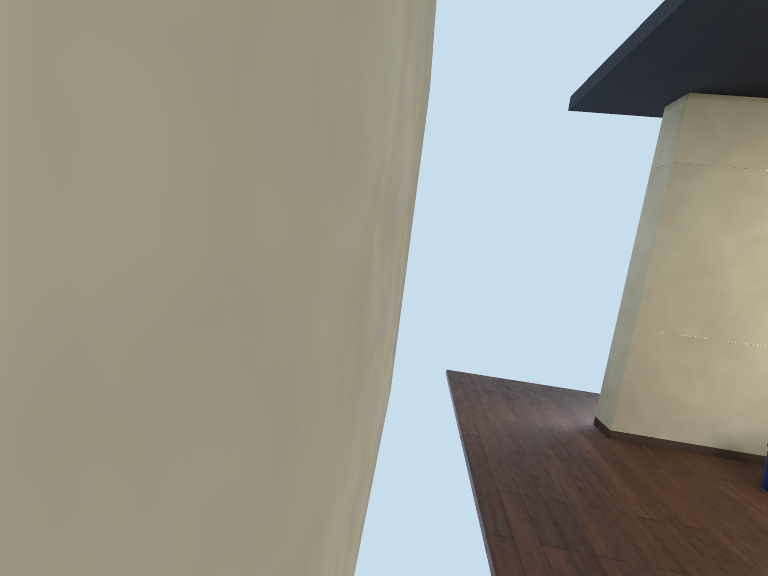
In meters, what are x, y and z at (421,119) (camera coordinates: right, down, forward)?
(0.217, -0.977, 1.776)

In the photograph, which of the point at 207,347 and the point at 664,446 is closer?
the point at 207,347

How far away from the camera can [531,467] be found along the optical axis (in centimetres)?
207.2

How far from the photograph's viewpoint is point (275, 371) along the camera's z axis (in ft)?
0.67

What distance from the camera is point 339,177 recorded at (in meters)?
0.29

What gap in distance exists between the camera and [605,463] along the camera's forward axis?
7.265 ft

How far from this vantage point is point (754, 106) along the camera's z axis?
7.105 feet

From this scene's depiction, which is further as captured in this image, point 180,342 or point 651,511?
point 651,511

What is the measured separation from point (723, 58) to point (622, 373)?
216.9 cm

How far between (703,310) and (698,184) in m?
0.95

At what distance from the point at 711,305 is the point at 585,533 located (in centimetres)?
199.8

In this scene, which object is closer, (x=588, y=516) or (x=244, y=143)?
(x=244, y=143)

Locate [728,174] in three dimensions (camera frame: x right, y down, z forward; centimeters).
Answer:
(250.9, -82.7, 223.2)

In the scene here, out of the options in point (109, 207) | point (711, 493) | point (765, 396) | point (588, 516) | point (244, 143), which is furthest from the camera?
point (765, 396)

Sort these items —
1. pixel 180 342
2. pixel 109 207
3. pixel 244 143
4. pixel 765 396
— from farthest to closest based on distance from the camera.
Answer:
pixel 765 396
pixel 244 143
pixel 180 342
pixel 109 207

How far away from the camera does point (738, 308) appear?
232.8 cm

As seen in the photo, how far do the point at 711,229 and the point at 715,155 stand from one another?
0.53 meters

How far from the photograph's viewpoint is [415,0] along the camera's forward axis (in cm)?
70.4

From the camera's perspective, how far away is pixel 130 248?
0.293 feet

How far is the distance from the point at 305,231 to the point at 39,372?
0.17m

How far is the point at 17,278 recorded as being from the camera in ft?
0.21

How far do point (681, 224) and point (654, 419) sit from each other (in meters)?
1.56

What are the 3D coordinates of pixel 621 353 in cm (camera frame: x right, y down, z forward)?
(196.0, 54.1, 252.9)
